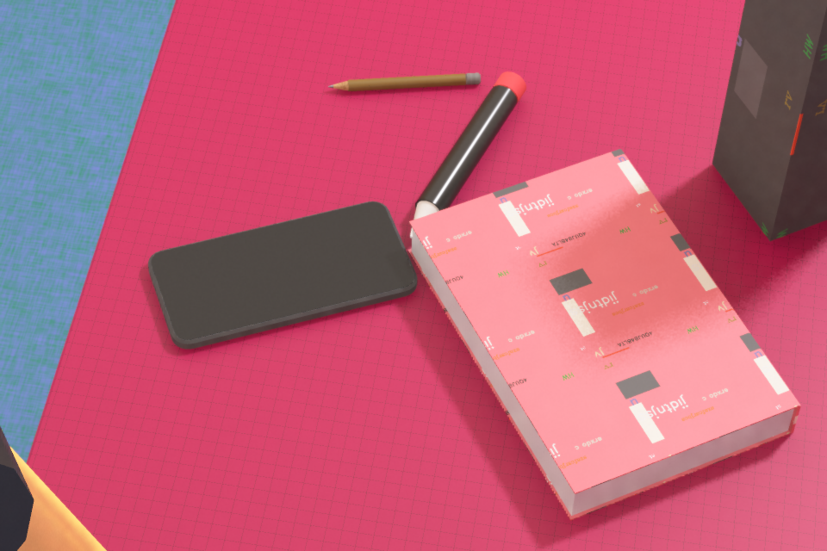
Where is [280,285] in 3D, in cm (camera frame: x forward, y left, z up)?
(136.7, 7.9, -0.6)

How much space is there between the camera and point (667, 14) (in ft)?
5.022

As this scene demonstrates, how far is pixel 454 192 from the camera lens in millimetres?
1410

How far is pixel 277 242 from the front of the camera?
1388 millimetres

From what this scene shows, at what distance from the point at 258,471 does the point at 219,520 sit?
0.039 m

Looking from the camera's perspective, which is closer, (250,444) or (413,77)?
(250,444)

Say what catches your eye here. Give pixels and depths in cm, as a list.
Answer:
- marker (471, 145): 142.8 cm
- phone (281, 275): 137.2 cm

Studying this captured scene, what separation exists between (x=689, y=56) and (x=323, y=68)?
0.785ft

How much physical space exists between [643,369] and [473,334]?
0.331 feet

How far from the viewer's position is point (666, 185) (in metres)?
1.437

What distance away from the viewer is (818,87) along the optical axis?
130.8 cm

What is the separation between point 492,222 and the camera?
1.377 meters

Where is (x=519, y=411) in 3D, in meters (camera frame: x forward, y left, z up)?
(1.305, -0.060, -0.077)

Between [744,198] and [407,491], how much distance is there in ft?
0.979

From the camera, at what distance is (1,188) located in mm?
2318

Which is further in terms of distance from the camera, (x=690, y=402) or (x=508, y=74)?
(x=508, y=74)

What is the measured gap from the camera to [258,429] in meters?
1.312
